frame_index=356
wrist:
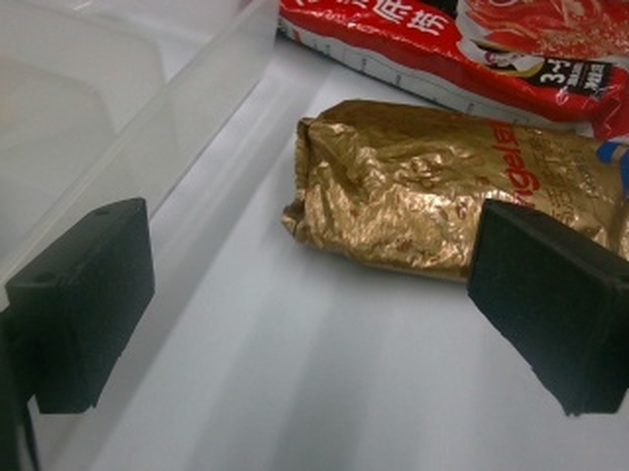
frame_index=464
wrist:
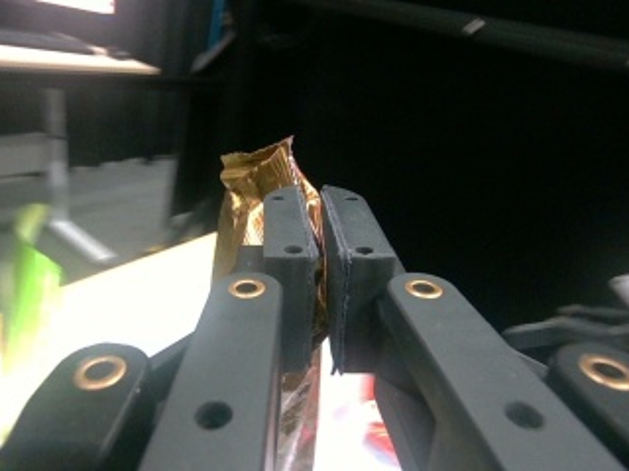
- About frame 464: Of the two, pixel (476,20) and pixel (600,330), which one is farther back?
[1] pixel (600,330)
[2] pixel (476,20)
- 2
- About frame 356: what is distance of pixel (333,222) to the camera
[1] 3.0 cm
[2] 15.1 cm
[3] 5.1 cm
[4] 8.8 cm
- 2
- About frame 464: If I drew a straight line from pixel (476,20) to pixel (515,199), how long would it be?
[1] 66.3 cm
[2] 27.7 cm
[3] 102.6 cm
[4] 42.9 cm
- 4
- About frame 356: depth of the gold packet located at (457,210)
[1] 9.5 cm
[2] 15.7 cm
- 2
